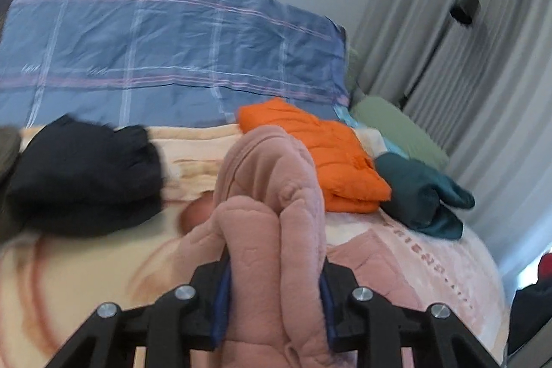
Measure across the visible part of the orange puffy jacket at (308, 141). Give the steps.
True size ≈ 35.1 cm
Edges: (266, 102), (378, 206)
Size in pixels = √((378 - 266)² + (206 - 102)²) = 153 px
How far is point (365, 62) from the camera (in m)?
1.468
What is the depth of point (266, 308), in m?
0.088
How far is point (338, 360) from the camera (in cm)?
7.4
